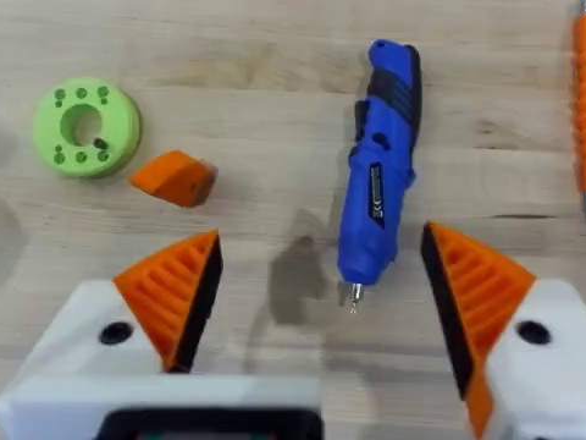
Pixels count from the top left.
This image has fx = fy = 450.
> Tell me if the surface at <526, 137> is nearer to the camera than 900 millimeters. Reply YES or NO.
YES.
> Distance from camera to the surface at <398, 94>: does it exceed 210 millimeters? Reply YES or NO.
YES.
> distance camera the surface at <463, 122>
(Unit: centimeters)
39.1
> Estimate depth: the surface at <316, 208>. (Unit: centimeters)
39.3
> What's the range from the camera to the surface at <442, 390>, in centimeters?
37.2
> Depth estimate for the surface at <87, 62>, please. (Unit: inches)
16.6
